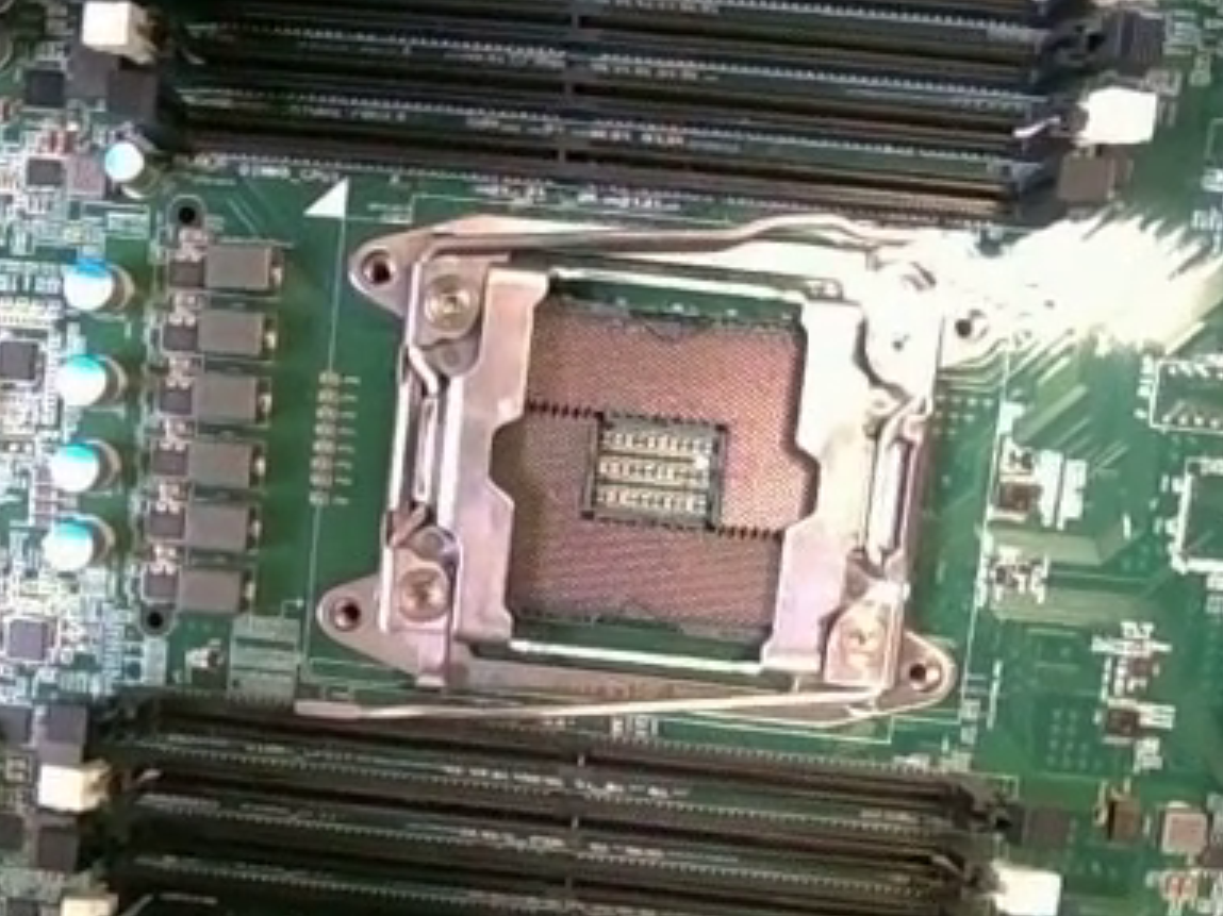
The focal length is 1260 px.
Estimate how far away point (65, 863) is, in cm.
19.4
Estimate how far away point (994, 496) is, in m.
0.20
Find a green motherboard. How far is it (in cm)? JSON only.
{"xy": [1211, 448], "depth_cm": 19.6}
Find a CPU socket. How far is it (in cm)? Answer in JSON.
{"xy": [656, 458], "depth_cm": 20.1}
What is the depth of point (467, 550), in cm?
19.6
